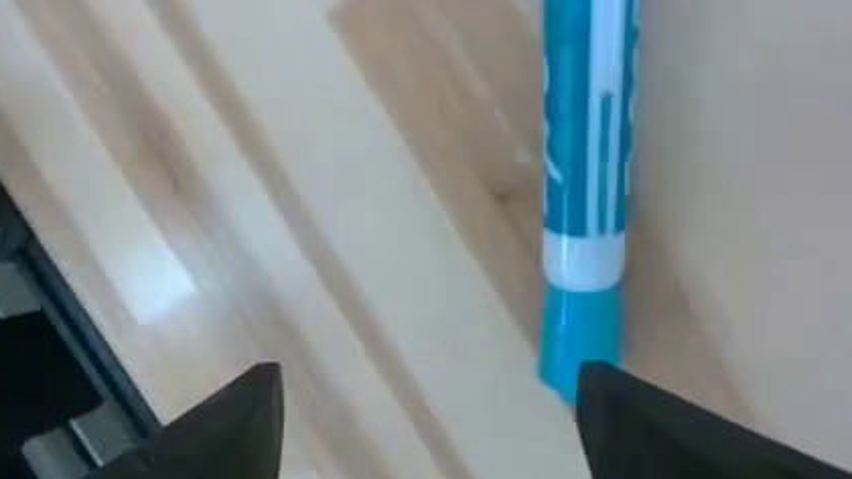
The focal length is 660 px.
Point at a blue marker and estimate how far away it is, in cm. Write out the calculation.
Pixel: (579, 195)
Edges: (547, 151), (630, 152)
Size in pixels = sqrt((630 - 547)^2 + (152 - 151)^2) = 83 px
True size: about 1.6 cm
Distance = focal length * true size / size in pixels = 660 * 1.6 / 83 = 12.7 cm
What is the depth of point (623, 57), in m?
0.120
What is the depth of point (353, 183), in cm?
17.0
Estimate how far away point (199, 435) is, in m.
0.078
